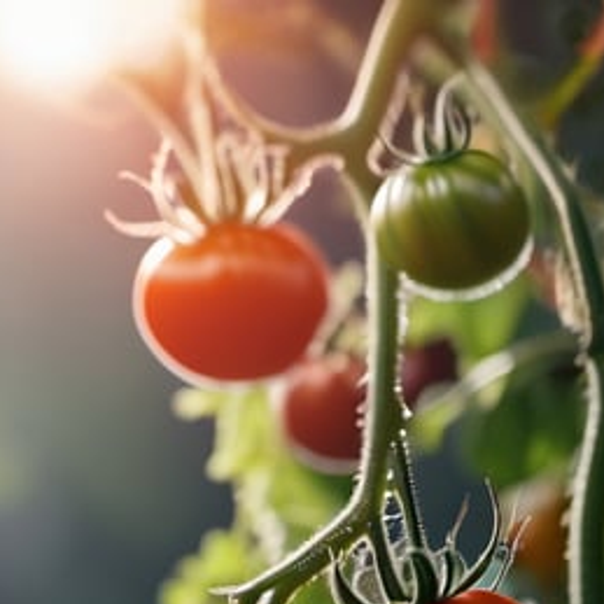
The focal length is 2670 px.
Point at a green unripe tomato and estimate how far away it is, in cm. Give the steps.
Location: (453, 222)
Endpoints: (371, 208), (528, 239)
Apparent size = sqrt((528 - 371)**2 + (239 - 208)**2) = 160 px
True size ~ 3.4 cm
Depth = focal length * true size / apparent size = 2670 * 3.4 / 160 = 56.7 cm
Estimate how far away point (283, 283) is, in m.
0.653
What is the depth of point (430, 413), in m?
0.805
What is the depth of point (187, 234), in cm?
65.9
